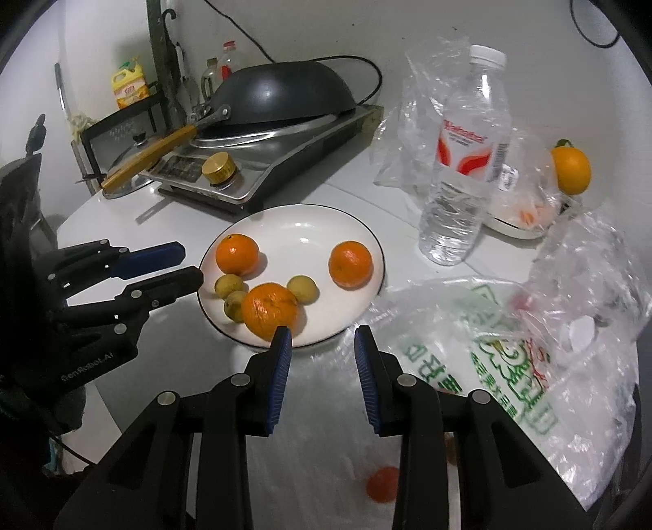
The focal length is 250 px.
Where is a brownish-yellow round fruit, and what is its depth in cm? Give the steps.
Position in the image: (302, 285)
Endpoints: (293, 276), (314, 300)
Apparent size = √((314 - 293)² + (300 - 276)²) = 32 px
True size ≈ 2.7 cm
Depth = focal length · true size / apparent size = 250 · 2.7 / 32 = 21.1 cm
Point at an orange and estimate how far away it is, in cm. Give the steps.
Position in the image: (349, 263)
Endpoints: (350, 241), (350, 288)
Apparent size = 288 - 241 = 47 px
True size ≈ 4.2 cm
Depth = focal length · true size / apparent size = 250 · 4.2 / 47 = 22.3 cm
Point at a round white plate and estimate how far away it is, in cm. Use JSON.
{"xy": [297, 238], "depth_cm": 28.2}
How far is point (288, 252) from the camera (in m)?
0.270
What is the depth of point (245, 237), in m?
0.234
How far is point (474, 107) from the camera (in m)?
0.142
